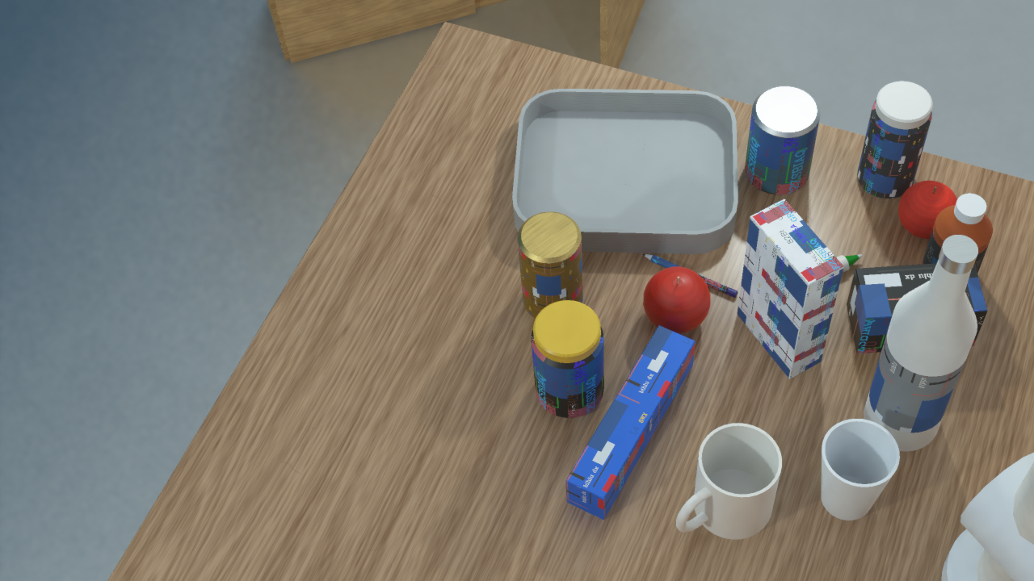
The depth of the can at [549, 261] is 1.47 metres.
The tray at [630, 168] lies at roughly 1.68 metres from the camera.
Straight-line distance, the jar at [568, 358] to the mug at [735, 472]: 0.21 metres.
From the viewpoint of this photo, the jar at [568, 358] is 1.40 metres away.
The mug at [735, 472] is at a depth of 1.45 metres.
